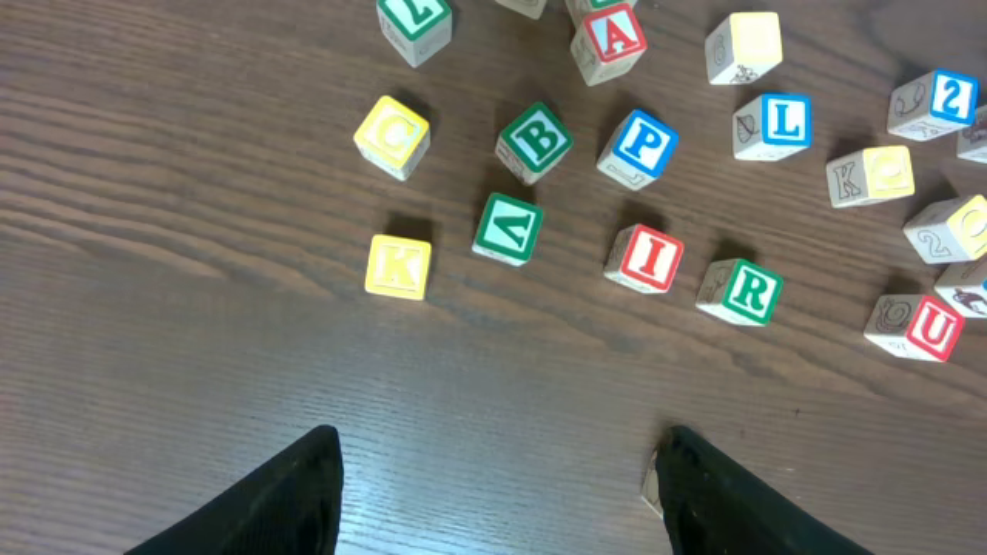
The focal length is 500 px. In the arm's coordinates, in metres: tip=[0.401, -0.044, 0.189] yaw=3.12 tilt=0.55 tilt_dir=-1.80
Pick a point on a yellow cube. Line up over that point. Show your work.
Yellow cube: pixel (398, 261)
Spot straight below the gripper: (452, 364)
Gap right in the picture ≈ -0.029 m
Gap up in the picture ≈ 0.054 m
Picture right, in the arm's axes = (cos(yaw), sin(yaw)) = (cos(3.12), sin(3.12)) = (-1.000, 0.022)
Picture up, in the arm's axes = (-sin(yaw), cos(yaw)) = (-0.022, -1.000)
Move = gap right × picture right + gap up × picture up = -0.029 × (-1.000, 0.022) + 0.054 × (-0.022, -1.000) = (0.028, -0.055) m
New position = tip + move = (0.401, -0.044) + (0.028, -0.055) = (0.429, -0.099) m
Distance to move = √(0.028² + (-0.055)²) = 0.062 m
Lined up before moving (within 0.02 m)? 0.062 ≥ 0.02, so no
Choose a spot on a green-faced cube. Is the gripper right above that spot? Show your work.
Green-faced cube: pixel (742, 287)
Spot straight below the gripper: (452, 364)
Gap right in the picture ≈ 0.158 m
Gap up in the picture ≈ 0.044 m
Picture right, in the arm's axes = (cos(yaw), sin(yaw)) = (cos(3.12), sin(3.12)) = (-1.000, 0.022)
Picture up, in the arm's axes = (-sin(yaw), cos(yaw)) = (-0.022, -1.000)
Move = gap right × picture right + gap up × picture up = 0.158 × (-1.000, 0.022) + 0.044 × (-0.022, -1.000) = (-0.159, -0.041) m
New position = tip + move = (0.401, -0.044) + (-0.159, -0.041) = (0.242, -0.085) m
Distance to move = √((-0.159)² + (-0.041)²) = 0.164 m
Lined up (within 0.02 m)? 0.164 ≥ 0.02, so no
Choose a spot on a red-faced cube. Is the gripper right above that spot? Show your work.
Red-faced cube: pixel (645, 253)
Spot straight below the gripper: (452, 364)
Gap right in the picture ≈ 0.103 m
Gap up in the picture ≈ 0.062 m
Picture right, in the arm's axes = (cos(yaw), sin(yaw)) = (cos(3.12), sin(3.12)) = (-1.000, 0.022)
Picture up, in the arm's axes = (-sin(yaw), cos(yaw)) = (-0.022, -1.000)
Move = gap right × picture right + gap up × picture up = 0.103 × (-1.000, 0.022) + 0.062 × (-0.022, -1.000) = (-0.104, -0.060) m
New position = tip + move = (0.401, -0.044) + (-0.104, -0.060) = (0.297, -0.104) m
Distance to move = √((-0.104)² + (-0.060)²) = 0.120 m
Lined up (within 0.02 m)? 0.120 ≥ 0.02, so no
